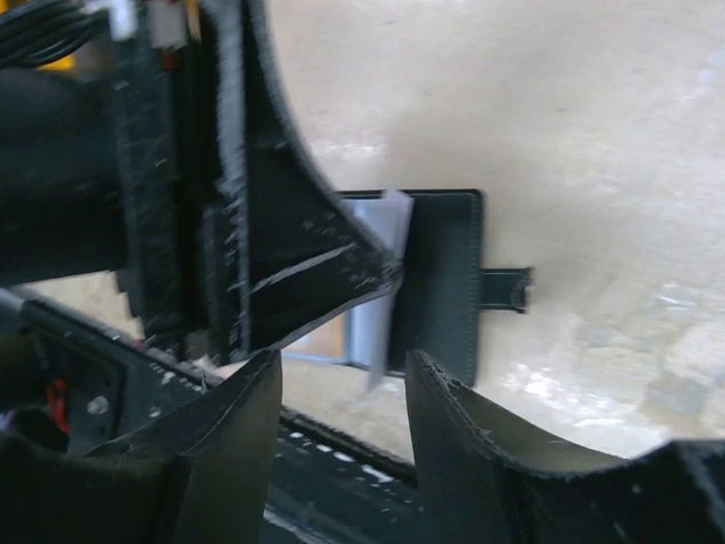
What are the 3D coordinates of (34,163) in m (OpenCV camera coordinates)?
(-0.074, -0.024, 0.108)

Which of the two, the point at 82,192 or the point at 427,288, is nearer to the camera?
the point at 82,192

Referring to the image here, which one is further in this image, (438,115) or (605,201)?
(438,115)

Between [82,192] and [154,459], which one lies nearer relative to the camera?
[154,459]

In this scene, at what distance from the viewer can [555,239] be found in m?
0.246

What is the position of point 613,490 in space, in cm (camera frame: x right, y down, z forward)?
(1.9, 1.7, 3.8)

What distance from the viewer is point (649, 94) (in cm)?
22.4

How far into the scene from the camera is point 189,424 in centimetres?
8.4

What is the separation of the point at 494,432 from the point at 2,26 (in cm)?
12.5

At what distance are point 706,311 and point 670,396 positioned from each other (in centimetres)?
4.3

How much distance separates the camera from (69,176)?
0.112 meters

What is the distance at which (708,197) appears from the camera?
21.9cm

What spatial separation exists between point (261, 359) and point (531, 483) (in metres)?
0.094

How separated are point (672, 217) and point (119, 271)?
0.229 meters

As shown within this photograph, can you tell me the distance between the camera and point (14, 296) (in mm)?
420

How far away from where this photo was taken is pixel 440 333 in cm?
26.3

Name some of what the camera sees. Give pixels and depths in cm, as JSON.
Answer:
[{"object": "holder", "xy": [446, 283], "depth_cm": 26.1}]

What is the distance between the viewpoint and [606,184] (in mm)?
234
